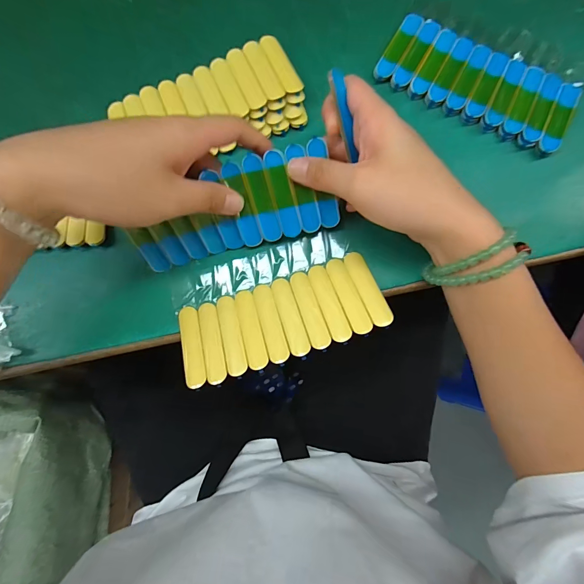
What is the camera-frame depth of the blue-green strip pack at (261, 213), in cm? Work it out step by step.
Edge pixels: (136, 246), (333, 197)
Actual span across the view ≈ 14.8 cm
Span in the image = √((333 − 136)² + (246 − 197)²) = 203 px
Focal length ≈ 340 px
Depth = focal length × actual span ÷ span in the image = 340 × 14.8 ÷ 203 = 24.8 cm
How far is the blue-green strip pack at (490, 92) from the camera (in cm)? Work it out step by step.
Edge pixels: (389, 40), (570, 123)
Actual span across the view ≈ 15.8 cm
Span in the image = √((570 − 389)² + (123 − 40)²) = 199 px
Depth = focal length × actual span ÷ span in the image = 340 × 15.8 ÷ 199 = 27.0 cm
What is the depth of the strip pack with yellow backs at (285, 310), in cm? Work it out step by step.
Edge pixels: (180, 341), (374, 277)
Actual span across the view ≈ 15.4 cm
Span in the image = √((374 − 180)² + (341 − 277)²) = 204 px
Depth = focal length × actual span ÷ span in the image = 340 × 15.4 ÷ 204 = 25.7 cm
